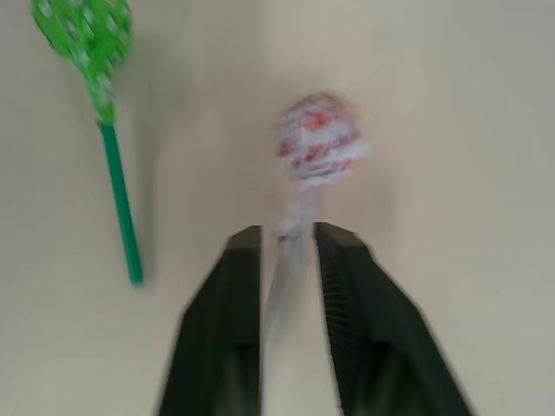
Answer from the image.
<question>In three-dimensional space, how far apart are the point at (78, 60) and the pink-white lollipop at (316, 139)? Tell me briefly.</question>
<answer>Close to 7.8 cm.</answer>
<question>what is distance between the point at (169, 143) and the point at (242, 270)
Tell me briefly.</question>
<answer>Best guess: 7.2 cm.</answer>
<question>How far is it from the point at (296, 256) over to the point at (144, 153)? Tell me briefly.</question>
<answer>Somewhere around 6.7 cm.</answer>
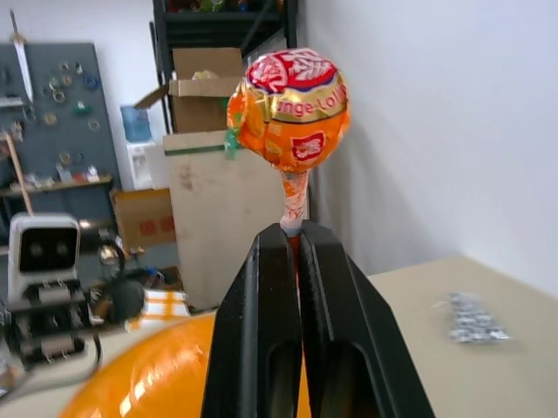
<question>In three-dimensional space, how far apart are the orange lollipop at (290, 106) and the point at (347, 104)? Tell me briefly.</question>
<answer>Close to 1.5 cm.</answer>
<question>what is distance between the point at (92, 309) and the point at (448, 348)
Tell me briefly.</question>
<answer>Best guess: 43.8 cm.</answer>
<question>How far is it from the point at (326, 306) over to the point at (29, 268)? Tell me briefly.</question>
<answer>Somewhere around 28.0 cm.</answer>
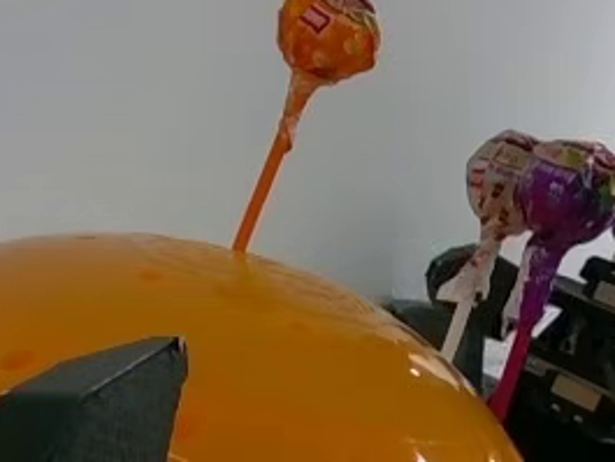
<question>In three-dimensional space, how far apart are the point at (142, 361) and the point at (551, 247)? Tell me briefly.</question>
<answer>Close to 16.8 cm.</answer>
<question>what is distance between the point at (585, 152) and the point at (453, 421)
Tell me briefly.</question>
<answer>Best guess: 9.1 cm.</answer>
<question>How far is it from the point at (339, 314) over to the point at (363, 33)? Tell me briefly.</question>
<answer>Somewhere around 10.0 cm.</answer>
